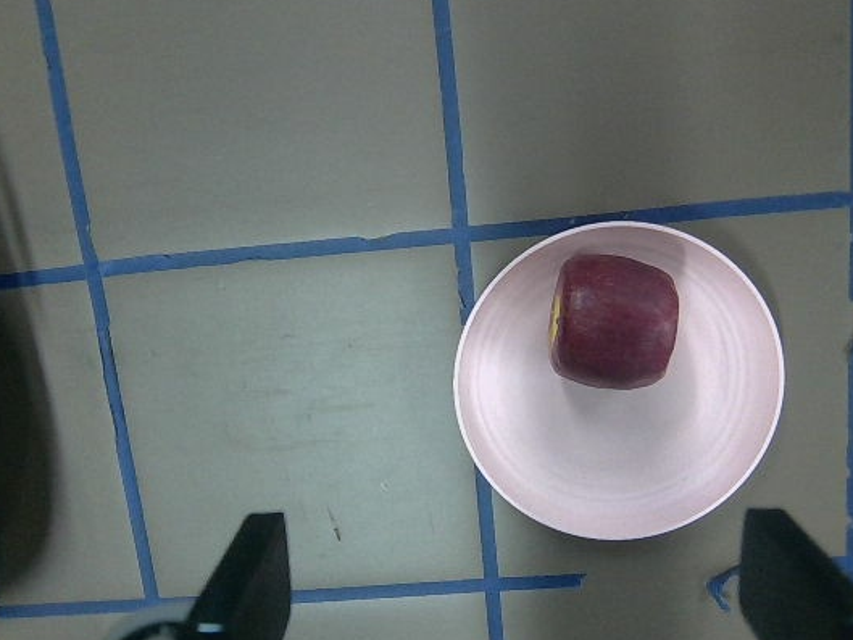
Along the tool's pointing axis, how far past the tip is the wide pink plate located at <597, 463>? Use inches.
12.3 inches

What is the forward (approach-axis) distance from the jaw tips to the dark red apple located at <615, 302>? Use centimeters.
24.7 centimeters

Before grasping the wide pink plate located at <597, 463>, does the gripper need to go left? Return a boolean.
False

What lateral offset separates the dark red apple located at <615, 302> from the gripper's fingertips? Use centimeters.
Right: 6.5 centimeters

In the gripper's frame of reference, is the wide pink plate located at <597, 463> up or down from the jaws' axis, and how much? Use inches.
Down: 4.0 inches

